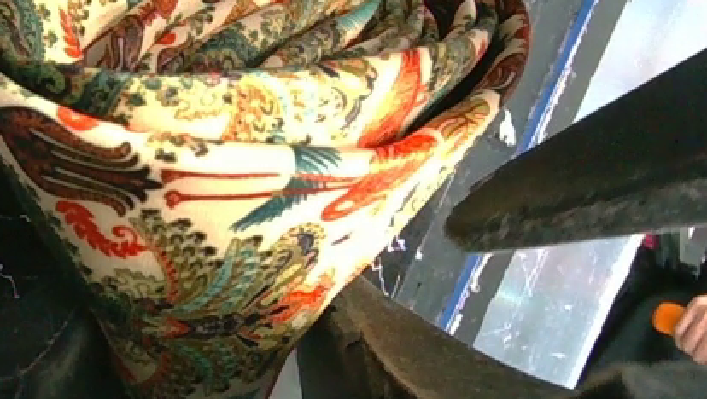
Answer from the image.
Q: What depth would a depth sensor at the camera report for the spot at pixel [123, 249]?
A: 7.8cm.
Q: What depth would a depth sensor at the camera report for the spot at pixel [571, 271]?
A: 54.9cm.
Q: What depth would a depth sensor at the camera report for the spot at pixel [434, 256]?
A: 31.0cm.
